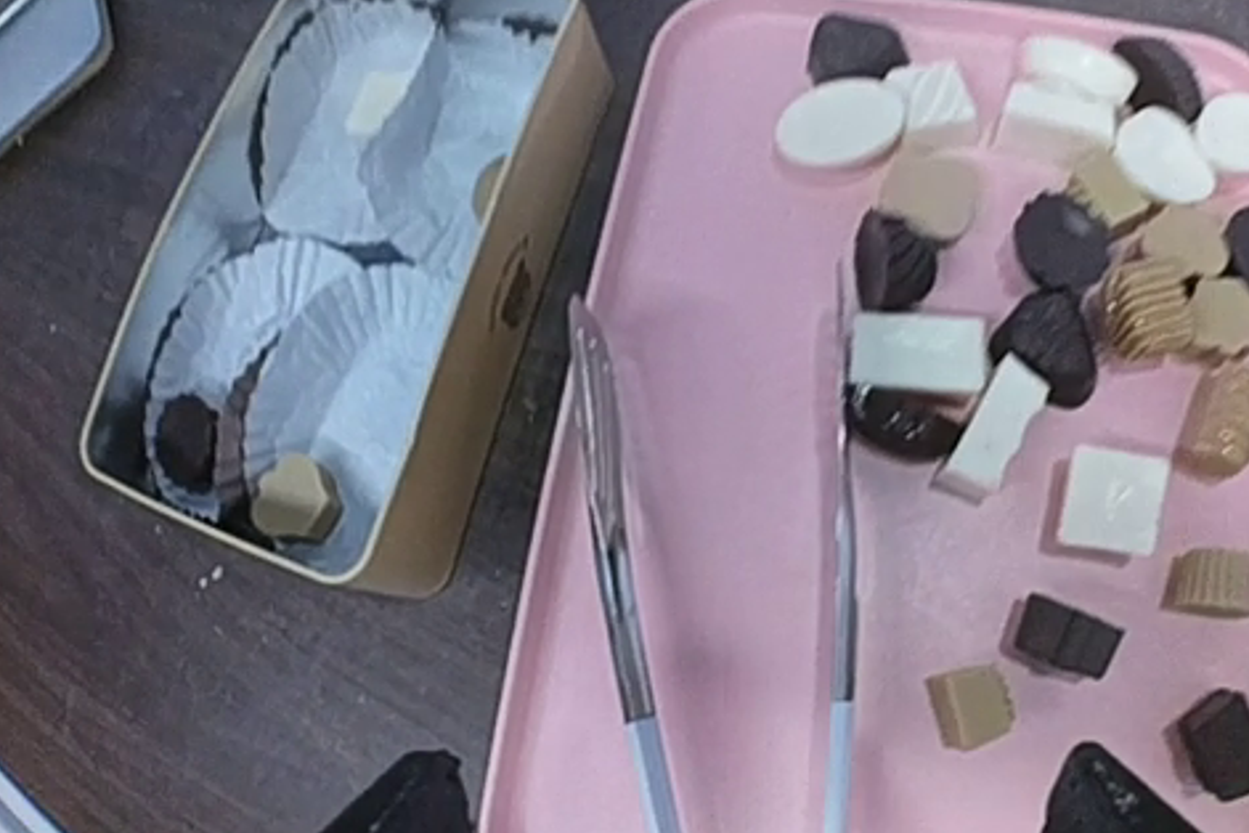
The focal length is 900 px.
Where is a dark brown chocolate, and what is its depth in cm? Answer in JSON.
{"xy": [897, 261], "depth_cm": 24.1}
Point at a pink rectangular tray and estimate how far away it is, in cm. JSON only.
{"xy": [714, 274], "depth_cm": 27.2}
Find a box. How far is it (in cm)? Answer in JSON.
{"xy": [213, 221], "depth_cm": 26.8}
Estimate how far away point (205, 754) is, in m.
0.23
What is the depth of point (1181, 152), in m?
0.25
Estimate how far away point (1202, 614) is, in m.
0.22
